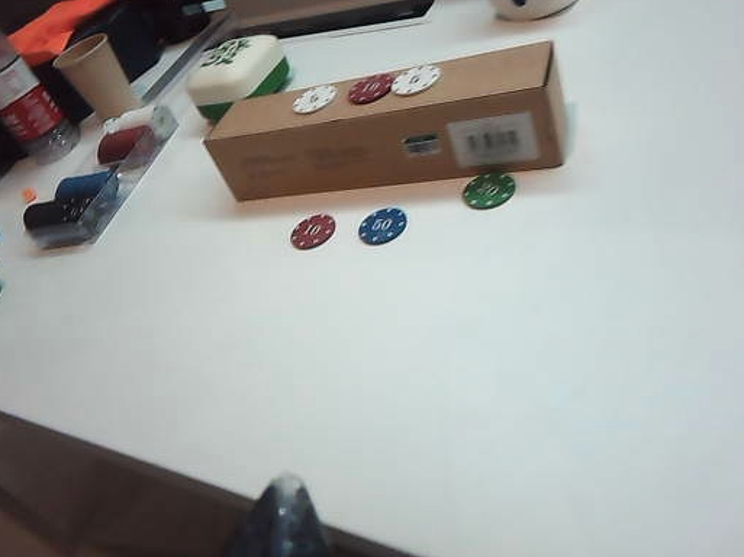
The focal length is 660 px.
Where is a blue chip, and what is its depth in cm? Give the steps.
Location: (383, 225)
Edges: (359, 237), (405, 215)
Apparent span = √((405 - 359)² + (237 - 215)²) = 51 px
True span ≈ 3.8 cm
Distance = focal length × true span / apparent span = 660 × 3.8 / 51 = 49.2 cm
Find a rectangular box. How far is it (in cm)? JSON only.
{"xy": [492, 116], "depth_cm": 46.1}
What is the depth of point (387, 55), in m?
0.713
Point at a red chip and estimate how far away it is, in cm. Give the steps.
Location: (370, 89)
Edges: (348, 98), (391, 80)
Apparent span = √((391 - 348)² + (98 - 80)²) = 47 px
True span ≈ 3.6 cm
Distance = focal length × true span / apparent span = 660 × 3.6 / 47 = 50.6 cm
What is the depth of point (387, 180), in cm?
53.0
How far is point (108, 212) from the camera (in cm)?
66.4
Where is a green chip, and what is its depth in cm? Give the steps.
Location: (486, 190)
Edges: (463, 190), (514, 190)
Apparent span = 514 - 463 = 51 px
True span ≈ 3.7 cm
Distance = focal length × true span / apparent span = 660 × 3.7 / 51 = 47.9 cm
